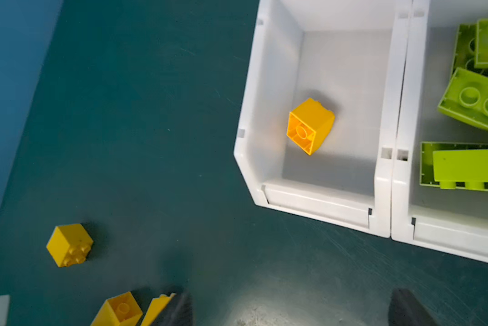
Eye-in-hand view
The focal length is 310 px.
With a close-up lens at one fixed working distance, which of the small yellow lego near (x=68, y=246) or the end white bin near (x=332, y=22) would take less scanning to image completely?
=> the small yellow lego
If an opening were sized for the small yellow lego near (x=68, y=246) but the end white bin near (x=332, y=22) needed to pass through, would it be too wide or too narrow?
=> too narrow
